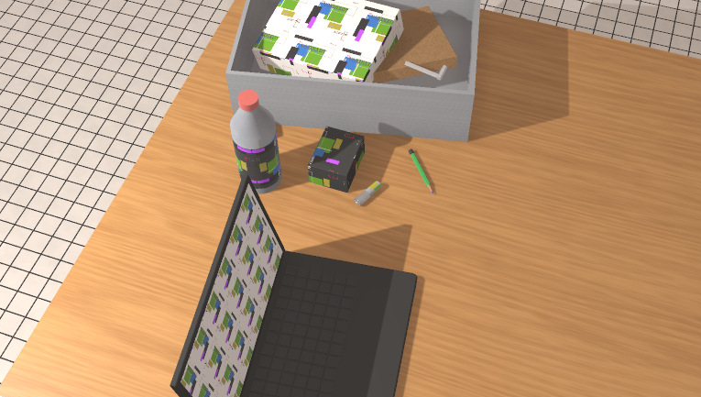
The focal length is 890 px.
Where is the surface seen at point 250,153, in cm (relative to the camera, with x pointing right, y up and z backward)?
(-15.2, 6.8, -135.9)

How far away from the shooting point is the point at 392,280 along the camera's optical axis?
1341mm

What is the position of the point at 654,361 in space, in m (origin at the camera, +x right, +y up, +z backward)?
(0.434, -0.232, -1.273)

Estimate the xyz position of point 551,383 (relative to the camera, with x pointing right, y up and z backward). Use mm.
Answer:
(282, -260, -1256)

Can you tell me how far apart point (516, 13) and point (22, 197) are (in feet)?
5.027

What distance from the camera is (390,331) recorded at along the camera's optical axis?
1.293 m

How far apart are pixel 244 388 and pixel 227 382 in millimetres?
61

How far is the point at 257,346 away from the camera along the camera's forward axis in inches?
50.52

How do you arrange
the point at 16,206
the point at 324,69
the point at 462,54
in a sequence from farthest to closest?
1. the point at 16,206
2. the point at 462,54
3. the point at 324,69

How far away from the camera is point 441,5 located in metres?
1.650

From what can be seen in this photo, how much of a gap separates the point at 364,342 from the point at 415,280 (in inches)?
5.03

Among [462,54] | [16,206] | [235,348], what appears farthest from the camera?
[16,206]

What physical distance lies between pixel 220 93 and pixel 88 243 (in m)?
0.356

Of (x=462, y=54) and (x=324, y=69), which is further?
(x=462, y=54)

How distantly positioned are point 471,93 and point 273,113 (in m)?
0.337

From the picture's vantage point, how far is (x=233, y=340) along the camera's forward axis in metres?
1.202

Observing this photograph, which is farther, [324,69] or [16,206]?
[16,206]

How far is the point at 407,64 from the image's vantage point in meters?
1.490

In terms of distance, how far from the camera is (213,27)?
2.715 meters

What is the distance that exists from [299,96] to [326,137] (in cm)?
8.3

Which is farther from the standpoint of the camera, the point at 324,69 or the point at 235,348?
the point at 324,69

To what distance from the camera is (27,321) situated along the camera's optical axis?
2160 mm

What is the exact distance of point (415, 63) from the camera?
1497 millimetres
